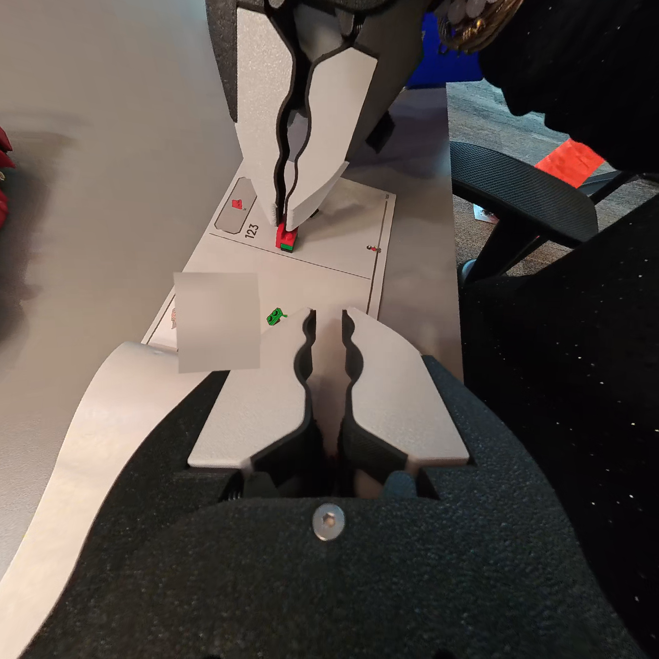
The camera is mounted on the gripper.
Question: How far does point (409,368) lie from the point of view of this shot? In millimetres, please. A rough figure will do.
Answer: 90

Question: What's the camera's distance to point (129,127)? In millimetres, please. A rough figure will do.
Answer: 212

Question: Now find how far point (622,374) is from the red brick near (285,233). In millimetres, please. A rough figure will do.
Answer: 206

